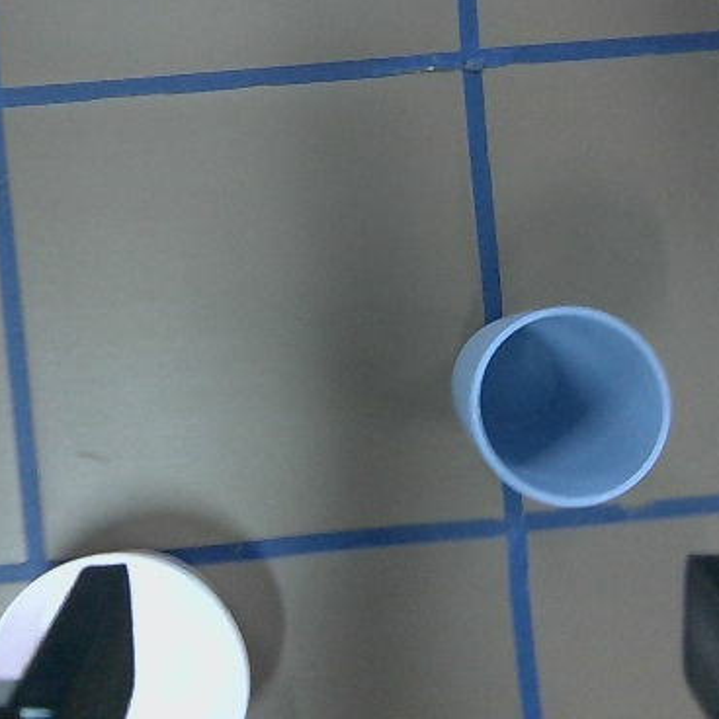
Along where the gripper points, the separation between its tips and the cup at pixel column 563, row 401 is 30 centimeters.
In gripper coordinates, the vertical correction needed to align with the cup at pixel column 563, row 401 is 5 centimeters down.
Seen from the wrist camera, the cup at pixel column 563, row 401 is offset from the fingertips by 11 centimeters right.
